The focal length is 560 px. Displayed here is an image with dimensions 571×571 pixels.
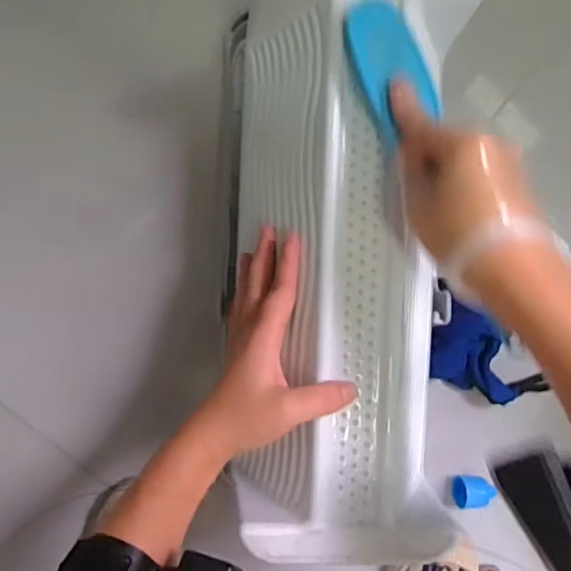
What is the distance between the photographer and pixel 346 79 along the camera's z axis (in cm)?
37.3

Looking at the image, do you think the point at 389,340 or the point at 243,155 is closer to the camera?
the point at 389,340

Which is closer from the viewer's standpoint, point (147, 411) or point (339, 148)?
point (339, 148)

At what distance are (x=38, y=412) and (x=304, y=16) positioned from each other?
421 mm

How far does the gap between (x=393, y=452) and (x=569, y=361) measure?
0.530 ft

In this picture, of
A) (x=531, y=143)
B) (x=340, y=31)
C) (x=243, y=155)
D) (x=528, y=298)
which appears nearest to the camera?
(x=528, y=298)

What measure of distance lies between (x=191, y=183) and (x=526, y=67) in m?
0.38

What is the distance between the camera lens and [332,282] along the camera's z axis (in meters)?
0.38

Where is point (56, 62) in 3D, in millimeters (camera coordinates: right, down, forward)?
(-222, -216, 548)

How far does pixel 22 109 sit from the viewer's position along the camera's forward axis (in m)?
0.54

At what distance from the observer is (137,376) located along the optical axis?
553mm

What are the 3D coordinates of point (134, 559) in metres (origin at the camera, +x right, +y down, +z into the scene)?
(-0.083, 0.152, 0.305)

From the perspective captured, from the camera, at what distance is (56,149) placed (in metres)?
0.55

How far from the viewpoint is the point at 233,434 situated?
0.35 meters

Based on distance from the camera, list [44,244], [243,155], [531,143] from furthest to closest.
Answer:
1. [531,143]
2. [44,244]
3. [243,155]

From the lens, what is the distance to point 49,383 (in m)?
0.54

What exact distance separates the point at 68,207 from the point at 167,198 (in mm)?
96

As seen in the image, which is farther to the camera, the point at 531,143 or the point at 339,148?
the point at 531,143

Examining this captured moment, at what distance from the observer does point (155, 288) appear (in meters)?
0.56

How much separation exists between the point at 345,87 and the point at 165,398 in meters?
0.34

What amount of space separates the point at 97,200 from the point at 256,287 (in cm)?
24.4

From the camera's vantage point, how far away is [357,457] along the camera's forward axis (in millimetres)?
379

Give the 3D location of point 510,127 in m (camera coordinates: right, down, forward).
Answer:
(0.247, -0.173, 0.626)
